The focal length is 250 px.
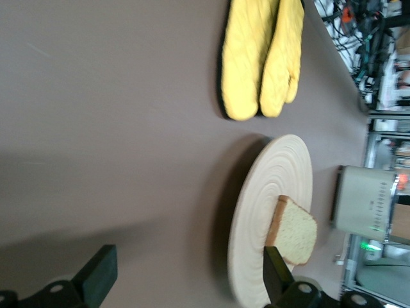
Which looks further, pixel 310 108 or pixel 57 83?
pixel 310 108

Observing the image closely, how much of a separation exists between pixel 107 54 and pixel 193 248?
0.23m

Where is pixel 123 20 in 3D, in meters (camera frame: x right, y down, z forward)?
(-0.068, -0.111, 0.201)

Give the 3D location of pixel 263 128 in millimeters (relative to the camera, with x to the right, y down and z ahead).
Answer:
(93, -46, 413)

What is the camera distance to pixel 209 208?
1.057 feet

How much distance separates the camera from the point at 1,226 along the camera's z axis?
156mm

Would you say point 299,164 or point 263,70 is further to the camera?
point 299,164

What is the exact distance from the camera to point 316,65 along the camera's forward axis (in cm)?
58.0

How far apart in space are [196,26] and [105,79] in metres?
0.13

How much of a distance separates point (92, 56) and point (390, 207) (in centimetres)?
95.1

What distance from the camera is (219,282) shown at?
1.198 feet

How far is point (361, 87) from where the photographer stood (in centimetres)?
104.3

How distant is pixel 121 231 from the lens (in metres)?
0.23

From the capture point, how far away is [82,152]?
0.621 ft

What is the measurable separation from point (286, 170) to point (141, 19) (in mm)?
333

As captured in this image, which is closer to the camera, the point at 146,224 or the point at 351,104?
the point at 146,224

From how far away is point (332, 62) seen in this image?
27.09 inches
